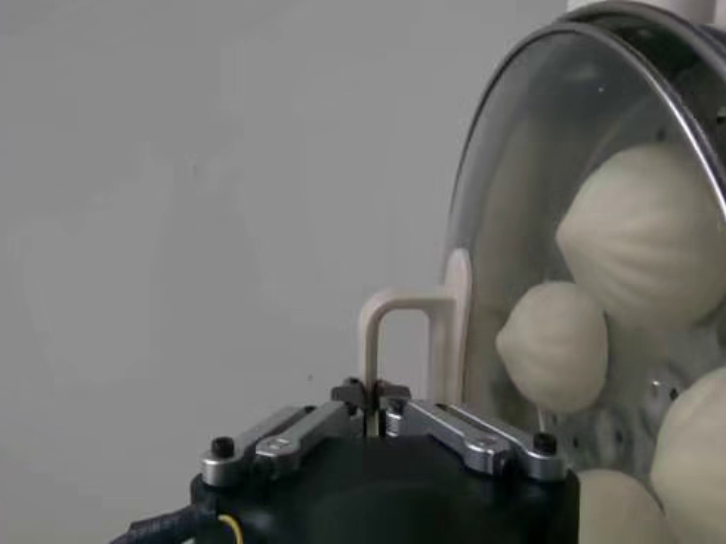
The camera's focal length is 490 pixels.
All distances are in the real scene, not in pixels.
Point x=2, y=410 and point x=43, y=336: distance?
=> Approx. 9.9cm
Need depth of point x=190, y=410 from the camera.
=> Approx. 54.7cm
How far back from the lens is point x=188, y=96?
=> Approx. 52.6cm
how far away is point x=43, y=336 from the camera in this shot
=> Approx. 52.9cm
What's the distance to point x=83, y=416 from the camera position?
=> Approx. 53.8cm
